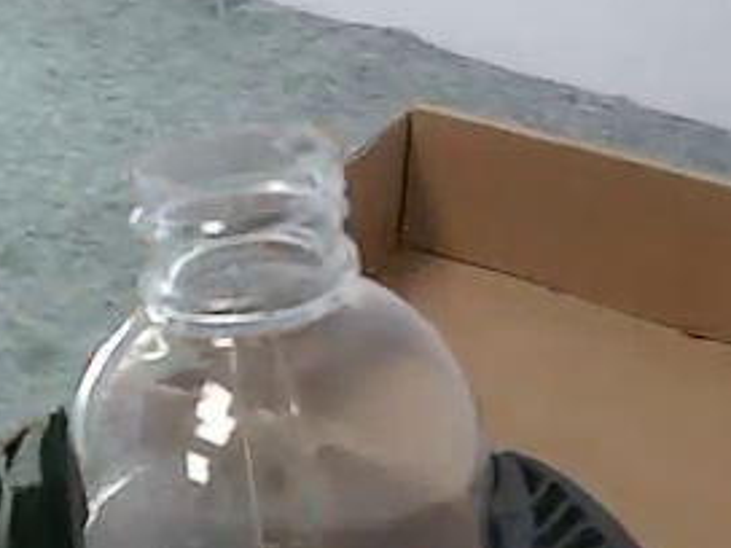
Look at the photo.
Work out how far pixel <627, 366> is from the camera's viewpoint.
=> 0.369 metres
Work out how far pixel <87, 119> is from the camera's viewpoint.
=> 0.460 metres
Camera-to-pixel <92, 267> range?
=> 0.382 metres
